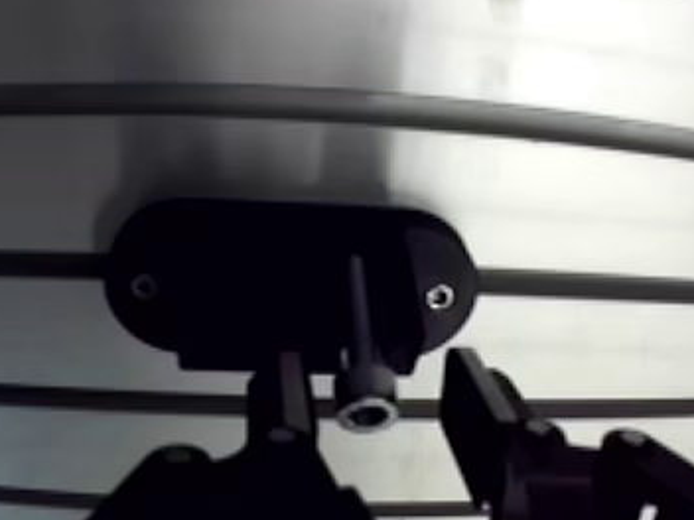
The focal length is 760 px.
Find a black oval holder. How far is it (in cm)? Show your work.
Position in the image: (219, 282)
Endpoints: (103, 280), (479, 292)
Size in the image = √((479 - 103)² + (292 - 280)²) = 376 px
Real size ≈ 10.5 cm
Depth = focal length × real size / size in the image = 760 × 10.5 / 376 = 21.2 cm
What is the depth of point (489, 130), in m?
0.194
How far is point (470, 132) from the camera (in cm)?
19.3
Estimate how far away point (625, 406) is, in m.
0.248
